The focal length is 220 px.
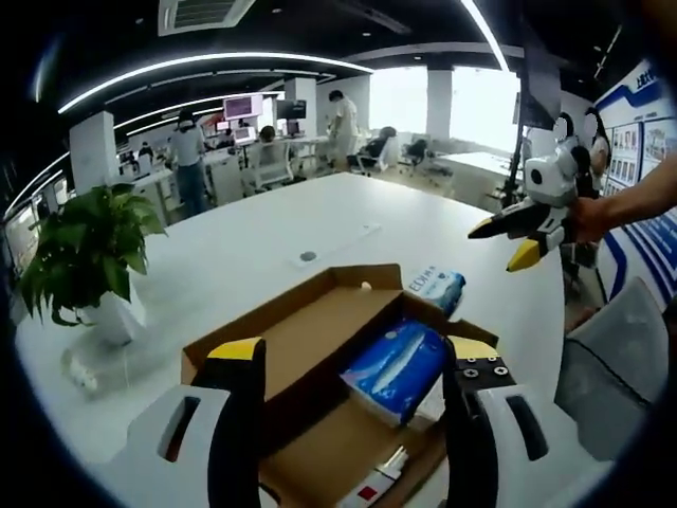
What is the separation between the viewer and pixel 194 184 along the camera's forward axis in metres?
2.08

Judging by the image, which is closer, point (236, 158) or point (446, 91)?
point (236, 158)

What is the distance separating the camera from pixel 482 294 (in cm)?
40.2

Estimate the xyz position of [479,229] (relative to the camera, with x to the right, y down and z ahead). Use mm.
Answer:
(198, -25, 296)

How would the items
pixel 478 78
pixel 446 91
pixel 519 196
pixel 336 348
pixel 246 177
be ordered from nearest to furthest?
pixel 336 348, pixel 519 196, pixel 246 177, pixel 478 78, pixel 446 91

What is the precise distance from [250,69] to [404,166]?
4367 mm

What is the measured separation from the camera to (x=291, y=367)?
210mm

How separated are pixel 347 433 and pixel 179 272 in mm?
532

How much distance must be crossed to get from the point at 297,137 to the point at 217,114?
3965 mm

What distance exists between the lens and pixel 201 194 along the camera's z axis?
2221 mm

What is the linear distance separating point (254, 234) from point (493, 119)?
16.525ft

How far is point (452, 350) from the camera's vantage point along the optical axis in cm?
8.9

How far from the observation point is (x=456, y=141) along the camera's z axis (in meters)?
4.15

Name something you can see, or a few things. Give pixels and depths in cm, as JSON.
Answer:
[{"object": "white bench", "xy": [317, 228], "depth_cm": 65.6}, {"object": "open shoe box", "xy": [317, 349], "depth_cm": 23.2}]

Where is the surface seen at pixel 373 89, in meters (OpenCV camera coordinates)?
(0.682, -4.139, 4.879)

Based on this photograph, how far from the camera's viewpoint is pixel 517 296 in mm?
384

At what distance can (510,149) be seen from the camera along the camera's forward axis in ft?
11.22

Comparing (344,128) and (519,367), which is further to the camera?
(344,128)
